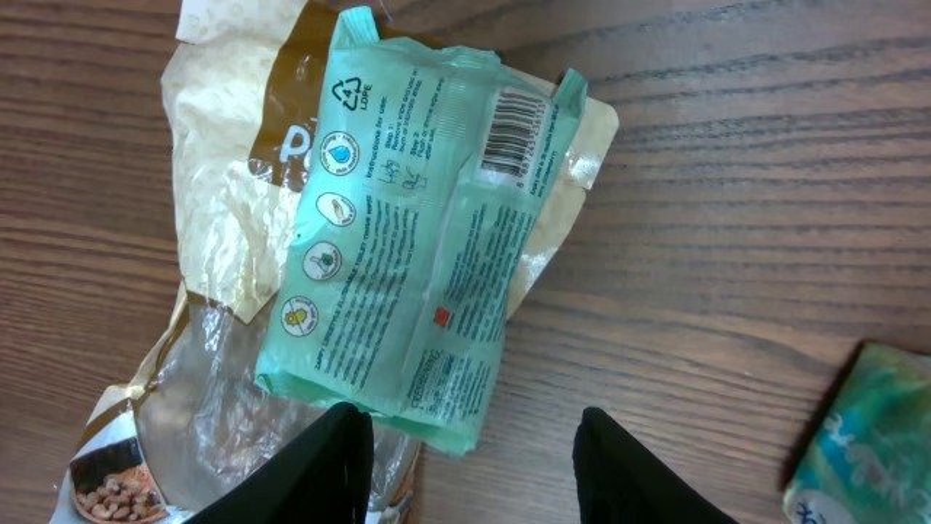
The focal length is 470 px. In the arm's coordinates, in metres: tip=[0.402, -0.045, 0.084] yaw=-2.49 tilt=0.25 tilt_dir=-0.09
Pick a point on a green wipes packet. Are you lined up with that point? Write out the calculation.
Green wipes packet: pixel (861, 479)
Spot straight below the gripper: (496, 323)
Gap right in the image ~ 0.115 m
Gap up in the image ~ -0.046 m
Image right, in the arm's axes = (cos(yaw), sin(yaw)) = (cos(-2.49), sin(-2.49)) = (-0.795, -0.606)
Image up, in the arm's axes = (-sin(yaw), cos(yaw)) = (0.606, -0.795)
Move = gap right * image right + gap up * image up = 0.115 * (-0.795, -0.606) + (-0.046) * (0.606, -0.795) = (-0.119, -0.033) m
Target = tip + move = (0.402, -0.045) + (-0.119, -0.033) = (0.283, -0.078) m
Distance to move = sqrt((-0.119)**2 + (-0.033)**2) = 0.123 m
Lined up (within 0.02 m)? 0.123 >= 0.02, so no
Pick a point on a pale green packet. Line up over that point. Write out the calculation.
Pale green packet: pixel (441, 143)
Spot straight below the gripper: (496, 323)
Gap right in the image ~ -0.017 m
Gap up in the image ~ 0.053 m
Image right, in the arm's axes = (cos(yaw), sin(yaw)) = (cos(-2.49), sin(-2.49)) = (-0.795, -0.606)
Image up, in the arm's axes = (-sin(yaw), cos(yaw)) = (0.606, -0.795)
Move = gap right * image right + gap up * image up = -0.017 * (-0.795, -0.606) + 0.053 * (0.606, -0.795) = (0.046, -0.032) m
Target = tip + move = (0.402, -0.045) + (0.046, -0.032) = (0.448, -0.077) m
Distance to move = sqrt(0.046**2 + (-0.032)**2) = 0.056 m
Lined up already (within 0.02 m)? 0.056 >= 0.02, so no
